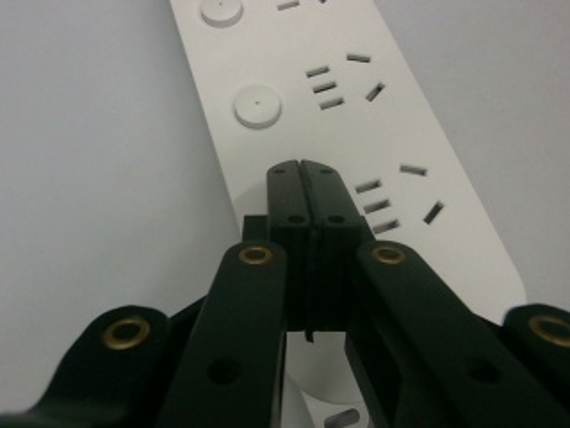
Going by depth from the camera, is the spot at pixel (x=81, y=70) the nearer one relative to the spot at pixel (x=414, y=91)?

no

Determine the distance from the spot at pixel (x=362, y=66) to the spot at pixel (x=414, y=91).

roughly 1.9 centimetres

Tell me the distance from the viewpoint to the spot at pixel (x=362, y=66).

roughly 13.1 centimetres

